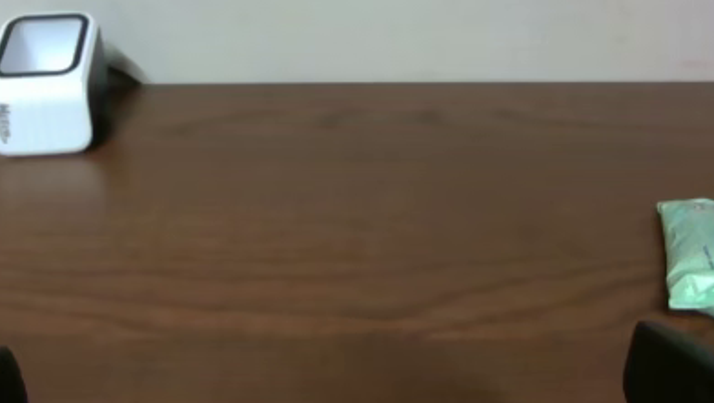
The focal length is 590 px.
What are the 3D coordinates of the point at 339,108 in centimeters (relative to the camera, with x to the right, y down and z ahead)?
(-1.8, -8.9, 56.0)

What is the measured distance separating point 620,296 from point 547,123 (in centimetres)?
22.6

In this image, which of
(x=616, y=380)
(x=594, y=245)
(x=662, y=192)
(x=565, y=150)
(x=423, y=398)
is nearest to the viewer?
(x=616, y=380)

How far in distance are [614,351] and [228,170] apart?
0.292 meters

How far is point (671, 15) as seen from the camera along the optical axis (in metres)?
0.572

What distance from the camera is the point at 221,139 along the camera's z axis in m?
0.503

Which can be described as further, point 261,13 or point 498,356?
point 261,13

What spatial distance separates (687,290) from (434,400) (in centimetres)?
15.8

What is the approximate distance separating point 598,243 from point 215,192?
0.269 m

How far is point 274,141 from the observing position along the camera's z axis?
503 millimetres

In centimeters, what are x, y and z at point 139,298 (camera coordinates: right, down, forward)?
(-12.9, 5.7, 34.3)

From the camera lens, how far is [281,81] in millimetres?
584

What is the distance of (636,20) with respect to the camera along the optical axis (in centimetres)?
57.3

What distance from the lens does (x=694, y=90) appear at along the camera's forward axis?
614 millimetres

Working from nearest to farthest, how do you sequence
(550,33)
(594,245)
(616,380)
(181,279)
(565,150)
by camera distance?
(616,380)
(181,279)
(594,245)
(565,150)
(550,33)

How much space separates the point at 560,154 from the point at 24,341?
1.356ft

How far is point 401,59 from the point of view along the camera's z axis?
0.571 meters

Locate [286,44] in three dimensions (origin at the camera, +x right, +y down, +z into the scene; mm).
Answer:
(-67, -149, 553)

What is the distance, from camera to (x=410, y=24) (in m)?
0.552

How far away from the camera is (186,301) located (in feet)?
1.122

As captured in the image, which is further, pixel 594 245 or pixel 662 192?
pixel 662 192

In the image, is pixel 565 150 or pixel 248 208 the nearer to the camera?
pixel 248 208

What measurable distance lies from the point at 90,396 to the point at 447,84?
0.447 meters
